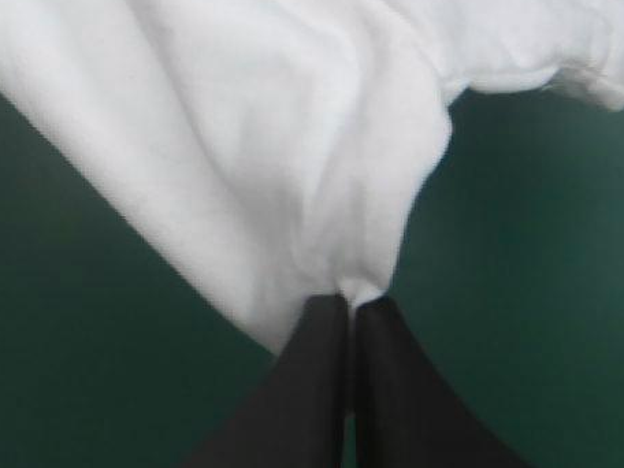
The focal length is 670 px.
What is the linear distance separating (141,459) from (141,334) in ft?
0.152

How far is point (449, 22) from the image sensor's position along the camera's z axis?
0.138 metres

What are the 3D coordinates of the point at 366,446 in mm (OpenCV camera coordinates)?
(8, 30, 101)

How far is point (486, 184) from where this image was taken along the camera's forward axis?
0.196m

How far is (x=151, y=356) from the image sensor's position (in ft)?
0.778

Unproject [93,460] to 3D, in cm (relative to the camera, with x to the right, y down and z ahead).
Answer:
(-7.7, 7.9, 25.4)

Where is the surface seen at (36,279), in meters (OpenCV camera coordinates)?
(-0.094, 0.015, 0.239)

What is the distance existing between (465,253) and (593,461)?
74mm

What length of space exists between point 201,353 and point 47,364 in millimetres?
58

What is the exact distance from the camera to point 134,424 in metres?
0.246

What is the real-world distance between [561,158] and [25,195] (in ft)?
0.566

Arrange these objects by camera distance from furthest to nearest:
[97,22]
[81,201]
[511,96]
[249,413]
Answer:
1. [81,201]
2. [511,96]
3. [97,22]
4. [249,413]

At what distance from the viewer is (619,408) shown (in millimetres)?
204

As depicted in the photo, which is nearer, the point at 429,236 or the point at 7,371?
the point at 429,236

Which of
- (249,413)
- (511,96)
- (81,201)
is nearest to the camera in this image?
(249,413)

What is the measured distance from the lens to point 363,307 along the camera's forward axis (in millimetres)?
113

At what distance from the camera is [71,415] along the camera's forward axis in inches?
9.86

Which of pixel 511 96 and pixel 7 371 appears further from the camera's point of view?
pixel 7 371

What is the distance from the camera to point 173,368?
0.776 feet

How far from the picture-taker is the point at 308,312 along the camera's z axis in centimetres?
11.1

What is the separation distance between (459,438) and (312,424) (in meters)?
0.017

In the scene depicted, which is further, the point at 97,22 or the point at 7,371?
the point at 7,371
